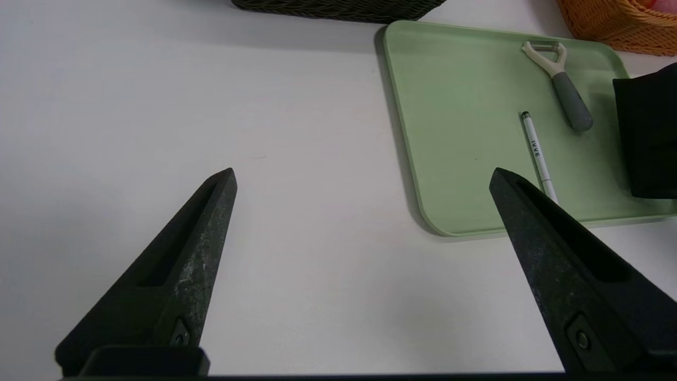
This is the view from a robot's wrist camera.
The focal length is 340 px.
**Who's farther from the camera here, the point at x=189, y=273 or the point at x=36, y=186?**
point at x=36, y=186

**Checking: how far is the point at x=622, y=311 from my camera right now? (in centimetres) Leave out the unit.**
6.7

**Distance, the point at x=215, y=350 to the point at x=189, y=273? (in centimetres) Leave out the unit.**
21.2

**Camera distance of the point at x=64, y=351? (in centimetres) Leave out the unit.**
6.1

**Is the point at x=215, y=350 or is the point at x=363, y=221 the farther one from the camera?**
point at x=363, y=221

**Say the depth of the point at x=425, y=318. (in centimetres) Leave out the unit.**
30.5

